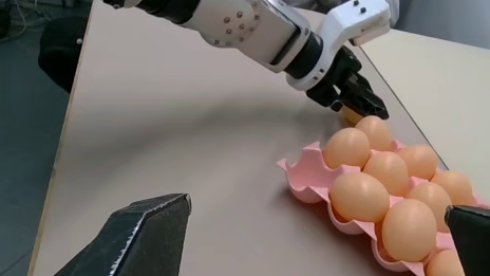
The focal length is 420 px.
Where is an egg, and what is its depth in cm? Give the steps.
Location: (409, 225)
Opposite edges: (409, 200), (409, 261)
Size in pixels = 261 - 200 = 61 px
True size ≈ 4.6 cm
Depth = focal length * true size / size in pixels = 420 * 4.6 / 61 = 31.7 cm
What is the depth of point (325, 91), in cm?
43.0
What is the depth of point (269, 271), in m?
0.293
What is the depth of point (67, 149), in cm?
32.0
